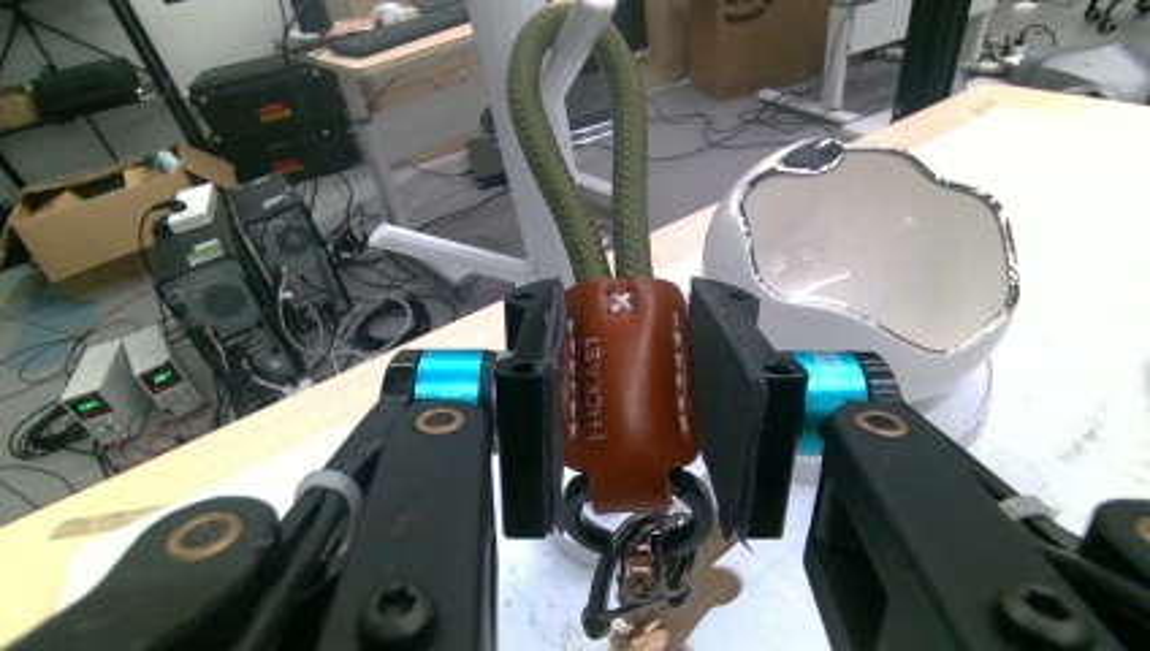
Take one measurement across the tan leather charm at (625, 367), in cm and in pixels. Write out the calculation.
Real span: about 3.7 cm
Opposite edges: (620, 279), (634, 512)
Span in pixels = sqrt((634 - 620)^2 + (512 - 279)^2) = 233 px
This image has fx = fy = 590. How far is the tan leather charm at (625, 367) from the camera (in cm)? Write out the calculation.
Depth = focal length * real span / span in pixels = 590 * 3.7 / 233 = 9.4 cm
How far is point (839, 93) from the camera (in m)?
2.15
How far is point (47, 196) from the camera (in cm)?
206.7
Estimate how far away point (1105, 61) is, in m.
1.53
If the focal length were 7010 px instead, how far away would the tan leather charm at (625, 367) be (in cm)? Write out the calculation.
Depth = focal length * real span / span in pixels = 7010 * 3.7 / 233 = 111.3 cm
